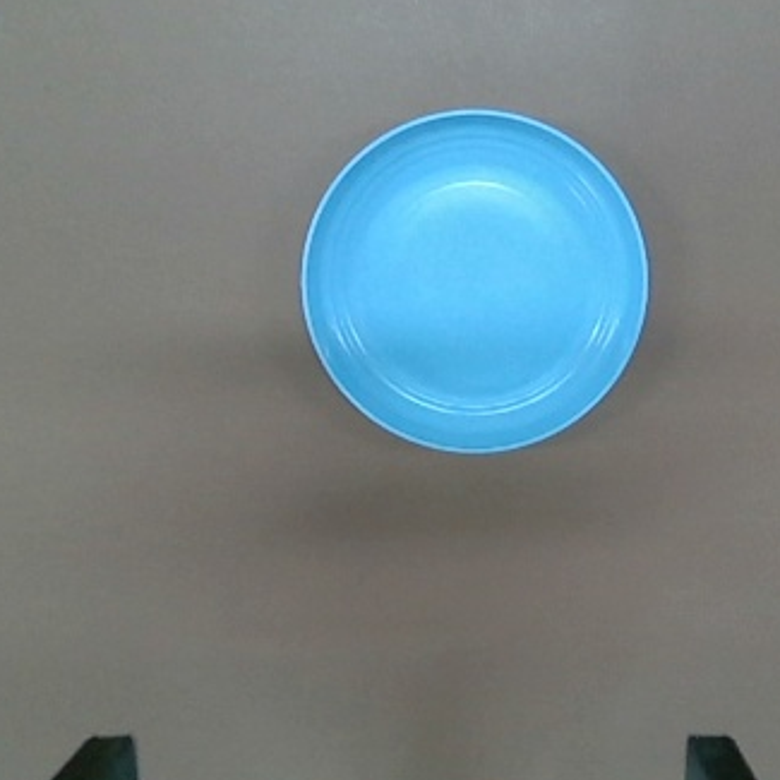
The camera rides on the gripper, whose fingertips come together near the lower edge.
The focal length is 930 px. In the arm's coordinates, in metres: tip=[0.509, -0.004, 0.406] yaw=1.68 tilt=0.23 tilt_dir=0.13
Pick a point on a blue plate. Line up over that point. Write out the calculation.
Blue plate: pixel (474, 274)
Going straight down, the gripper lands at: (450, 295)
Gap right in the picture ≈ 0.013 m
Gap up in the picture ≈ 0.012 m
Picture right, in the arm's axes = (cos(yaw), sin(yaw)) = (cos(1.68), sin(1.68)) = (-0.109, 0.994)
Picture up, in the arm's axes = (-sin(yaw), cos(yaw)) = (-0.994, -0.109)
Move = gap right × picture right + gap up × picture up = 0.013 × (-0.109, 0.994) + 0.012 × (-0.994, -0.109) = (-0.013, 0.012) m
Goal = tip + move = (0.509, -0.004) + (-0.013, 0.012) = (0.496, 0.008) m
Length of the move = √((-0.013)² + 0.012²) = 0.018 m
Lined up already (within 0.02 m)? 0.018 < 0.02, so yes
